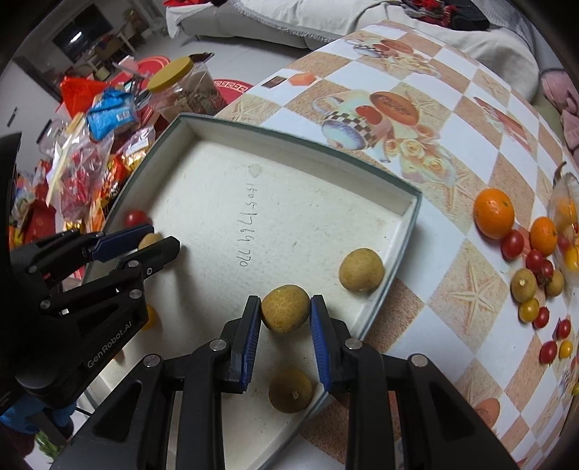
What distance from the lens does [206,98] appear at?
0.38 meters

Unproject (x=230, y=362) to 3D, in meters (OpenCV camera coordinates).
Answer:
(-0.020, 0.043, 0.073)

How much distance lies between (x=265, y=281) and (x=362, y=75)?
9.42 inches

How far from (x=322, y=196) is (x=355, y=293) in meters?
0.07

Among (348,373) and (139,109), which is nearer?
(348,373)

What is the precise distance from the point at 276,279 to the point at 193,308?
6.6cm

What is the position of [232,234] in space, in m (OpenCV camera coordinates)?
(-0.037, -0.009, 0.157)

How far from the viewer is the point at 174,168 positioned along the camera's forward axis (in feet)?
0.61

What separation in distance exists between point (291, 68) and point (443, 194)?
8.64 inches

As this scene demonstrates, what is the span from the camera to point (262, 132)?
14.2 centimetres

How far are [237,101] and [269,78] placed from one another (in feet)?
0.17

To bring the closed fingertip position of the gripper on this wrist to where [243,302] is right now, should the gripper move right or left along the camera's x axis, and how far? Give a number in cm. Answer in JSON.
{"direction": "left", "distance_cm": 2.8}

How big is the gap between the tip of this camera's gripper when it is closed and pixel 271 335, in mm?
23

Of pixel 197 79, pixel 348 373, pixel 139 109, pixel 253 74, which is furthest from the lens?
pixel 253 74

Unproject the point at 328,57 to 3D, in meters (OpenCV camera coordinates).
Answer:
(0.055, -0.239, 0.201)

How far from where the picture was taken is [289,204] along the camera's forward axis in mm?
155

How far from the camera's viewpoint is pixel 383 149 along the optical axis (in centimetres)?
15.7

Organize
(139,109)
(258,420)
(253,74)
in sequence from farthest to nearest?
(253,74) > (139,109) > (258,420)

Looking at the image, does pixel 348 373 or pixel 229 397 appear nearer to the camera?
pixel 348 373

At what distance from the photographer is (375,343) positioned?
0.12m

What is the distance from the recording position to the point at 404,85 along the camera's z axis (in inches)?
6.68

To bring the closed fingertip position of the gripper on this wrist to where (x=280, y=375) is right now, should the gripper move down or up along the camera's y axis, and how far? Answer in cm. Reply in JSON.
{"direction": "down", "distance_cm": 3.8}

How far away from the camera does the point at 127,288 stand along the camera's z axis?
9.8 cm

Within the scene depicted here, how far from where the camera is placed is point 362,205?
14.6cm

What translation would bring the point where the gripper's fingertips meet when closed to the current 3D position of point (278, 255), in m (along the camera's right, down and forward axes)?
(-0.005, -0.031, 0.018)

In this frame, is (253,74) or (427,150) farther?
(253,74)

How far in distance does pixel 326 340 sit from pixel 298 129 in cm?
16.8
